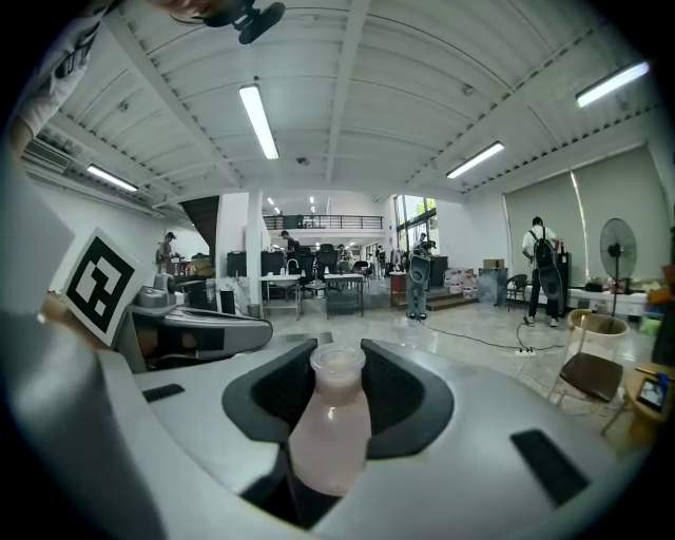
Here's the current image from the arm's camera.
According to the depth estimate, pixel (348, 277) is 3.1 meters from the camera.
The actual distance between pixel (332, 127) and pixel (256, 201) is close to 2.2 meters.
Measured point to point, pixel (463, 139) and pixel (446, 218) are 3.1 meters apart.
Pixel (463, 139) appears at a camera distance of 1.7 meters.
